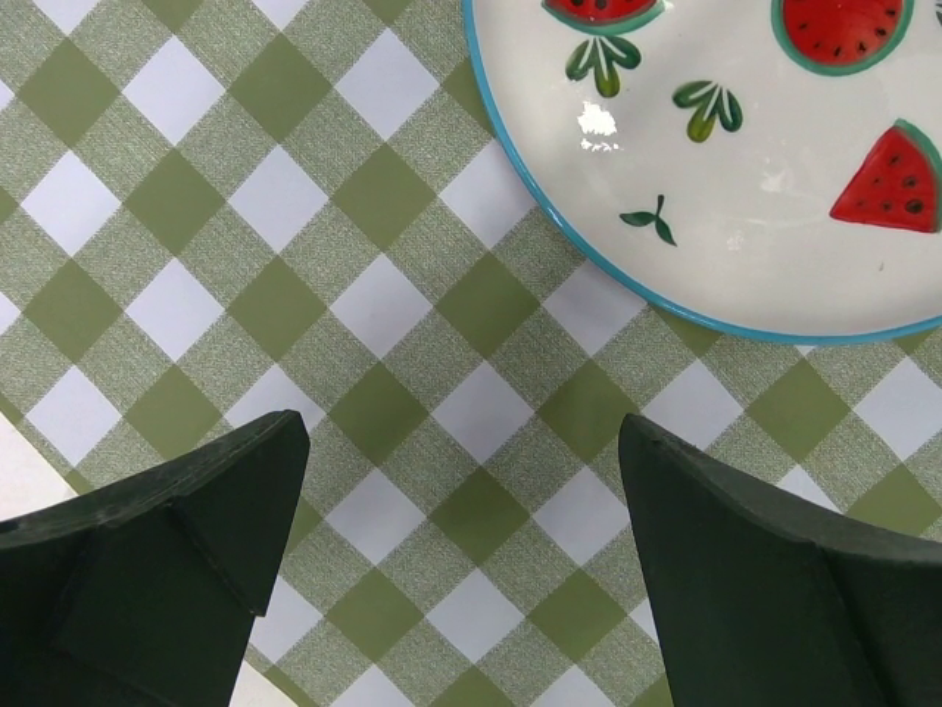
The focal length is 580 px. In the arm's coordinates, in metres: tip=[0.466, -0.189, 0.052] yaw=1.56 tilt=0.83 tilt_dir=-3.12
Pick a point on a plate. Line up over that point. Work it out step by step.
Plate: at (733, 153)
Going straight down, the gripper lands at: (467, 402)
Gap right in the image ≈ 0.079 m
Gap up in the image ≈ 0.077 m
Image right, in the arm's axes = (cos(yaw), sin(yaw)) = (cos(1.56), sin(1.56)) = (0.011, 1.000)
Image up, in the arm's axes = (-sin(yaw), cos(yaw)) = (-1.000, 0.011)
Move = gap right × image right + gap up × image up = 0.079 × (0.011, 1.000) + 0.077 × (-1.000, 0.011) = (-0.076, 0.080) m
Target = tip + move = (0.466, -0.189) + (-0.076, 0.080) = (0.390, -0.109) m
Length of the move = √((-0.076)² + 0.080²) = 0.110 m
Already lined up (within 0.02 m)? 0.110 ≥ 0.02, so no
